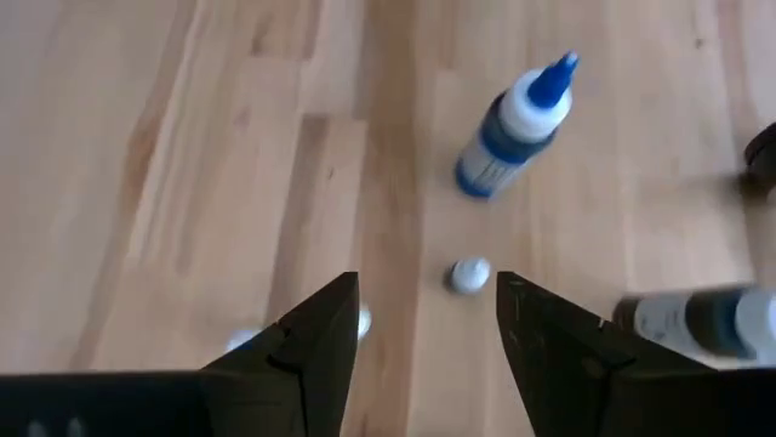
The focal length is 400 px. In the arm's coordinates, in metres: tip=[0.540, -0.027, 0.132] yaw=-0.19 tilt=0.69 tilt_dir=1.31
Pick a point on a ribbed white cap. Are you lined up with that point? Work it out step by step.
Ribbed white cap: at (755, 310)
Where the gripper would land if lowered straight down: (400, 325)
Error right in the image ≈ 0.141 m
Error up in the image ≈ 0.001 m
Image right, in the arm's axes = (cos(yaw), sin(yaw)) = (cos(-0.19), sin(-0.19)) = (0.982, -0.189)
Image up, in the arm's axes = (-sin(yaw), cos(yaw)) = (0.189, 0.982)
Move = error right × image right + error up × image up = 0.141 × (0.982, -0.189) + 0.001 × (0.189, 0.982) = (0.139, -0.026) m
Target = tip + move = (0.540, -0.027) + (0.139, -0.026) = (0.679, -0.053) m
Length of the move = √(0.139² + (-0.026)²) = 0.141 m
Lined up (within 0.02 m)? 0.141 ≥ 0.02, so no
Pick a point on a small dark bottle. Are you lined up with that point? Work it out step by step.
Small dark bottle: at (718, 322)
Where the gripper would land if lowered straight down: (400, 325)
Error right in the image ≈ 0.136 m
Error up in the image ≈ -0.003 m
Image right, in the arm's axes = (cos(yaw), sin(yaw)) = (cos(-0.19), sin(-0.19)) = (0.982, -0.189)
Image up, in the arm's axes = (-sin(yaw), cos(yaw)) = (0.189, 0.982)
Move = error right × image right + error up × image up = 0.136 × (0.982, -0.189) + (-0.003) × (0.189, 0.982) = (0.133, -0.029) m
Target = tip + move = (0.540, -0.027) + (0.133, -0.029) = (0.673, -0.056) m
Length of the move = √(0.133² + (-0.029)²) = 0.136 m
Lined up (within 0.02 m)? 0.136 ≥ 0.02, so no
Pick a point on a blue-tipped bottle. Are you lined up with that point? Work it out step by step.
Blue-tipped bottle: at (529, 109)
Where the gripper would land if lowered straight down: (400, 325)
Error right in the image ≈ 0.049 m
Error up in the image ≈ 0.084 m
Image right, in the arm's axes = (cos(yaw), sin(yaw)) = (cos(-0.19), sin(-0.19)) = (0.982, -0.189)
Image up, in the arm's axes = (-sin(yaw), cos(yaw)) = (0.189, 0.982)
Move = error right × image right + error up × image up = 0.049 × (0.982, -0.189) + 0.084 × (0.189, 0.982) = (0.064, 0.073) m
Target = tip + move = (0.540, -0.027) + (0.064, 0.073) = (0.604, 0.046) m
Length of the move = √(0.064² + 0.073²) = 0.097 m
Lined up (within 0.02 m)? 0.097 ≥ 0.02, so no
